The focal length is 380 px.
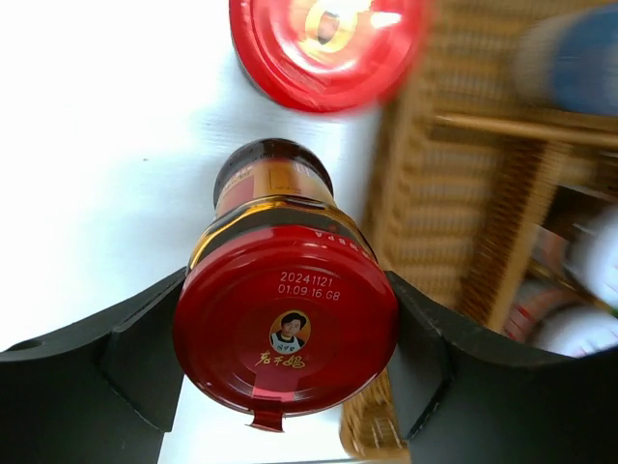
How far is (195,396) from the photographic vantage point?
9.1 cm

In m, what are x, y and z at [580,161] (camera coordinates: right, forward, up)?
(0.222, 0.297, 0.058)

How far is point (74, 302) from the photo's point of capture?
0.29 meters

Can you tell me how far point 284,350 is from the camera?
0.10 meters

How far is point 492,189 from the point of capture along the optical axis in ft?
0.95

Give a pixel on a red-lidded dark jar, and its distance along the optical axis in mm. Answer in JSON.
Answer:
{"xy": [286, 329], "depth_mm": 98}

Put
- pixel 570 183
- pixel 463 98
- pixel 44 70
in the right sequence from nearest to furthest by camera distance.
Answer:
pixel 44 70 → pixel 463 98 → pixel 570 183

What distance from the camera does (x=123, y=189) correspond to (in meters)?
0.26

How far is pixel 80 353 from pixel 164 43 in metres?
0.22

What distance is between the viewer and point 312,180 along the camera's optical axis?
15.5 cm

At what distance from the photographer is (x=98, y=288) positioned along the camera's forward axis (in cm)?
28.6

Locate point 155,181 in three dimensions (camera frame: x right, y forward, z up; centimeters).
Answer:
(-10.1, 26.2, 3.8)

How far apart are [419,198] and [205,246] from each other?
219 mm

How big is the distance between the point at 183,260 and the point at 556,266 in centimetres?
26.1

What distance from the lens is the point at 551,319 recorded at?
0.814ft

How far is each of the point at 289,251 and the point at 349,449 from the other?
0.27 metres

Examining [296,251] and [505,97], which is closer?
[296,251]

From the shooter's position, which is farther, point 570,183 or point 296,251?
point 570,183
